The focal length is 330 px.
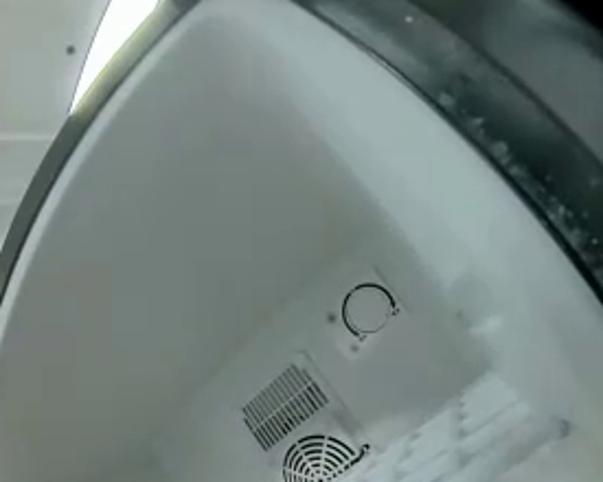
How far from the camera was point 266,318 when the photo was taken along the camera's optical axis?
30.2 centimetres

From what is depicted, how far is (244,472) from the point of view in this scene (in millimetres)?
284

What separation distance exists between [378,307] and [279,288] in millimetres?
83

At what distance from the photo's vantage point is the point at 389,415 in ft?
0.770

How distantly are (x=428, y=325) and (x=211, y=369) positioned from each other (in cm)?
21.0

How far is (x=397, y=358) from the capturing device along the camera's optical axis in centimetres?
24.4

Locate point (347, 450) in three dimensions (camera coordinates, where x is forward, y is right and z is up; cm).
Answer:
(24.1, 3.2, -17.5)

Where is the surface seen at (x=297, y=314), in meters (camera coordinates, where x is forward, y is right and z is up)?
(0.295, -0.005, -0.064)

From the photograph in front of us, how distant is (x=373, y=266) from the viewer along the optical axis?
0.271 meters

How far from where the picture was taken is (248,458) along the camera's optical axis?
0.285 meters

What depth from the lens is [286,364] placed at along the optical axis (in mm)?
289

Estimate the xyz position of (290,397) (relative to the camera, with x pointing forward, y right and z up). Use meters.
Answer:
(0.280, -0.015, -0.138)

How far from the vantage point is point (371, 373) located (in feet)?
0.823

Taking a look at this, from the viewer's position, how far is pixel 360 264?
277mm
